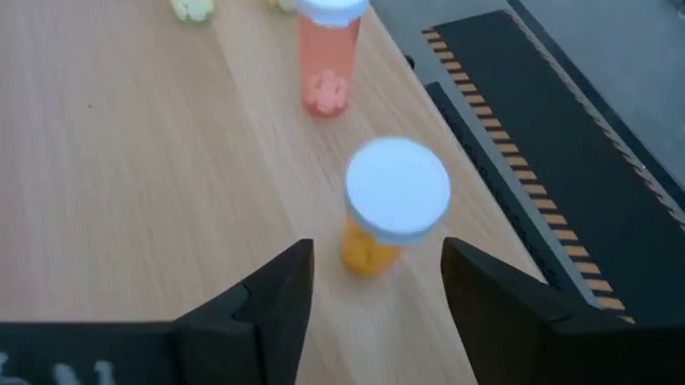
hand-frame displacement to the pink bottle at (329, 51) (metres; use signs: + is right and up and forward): -0.02, 0.06, 0.05
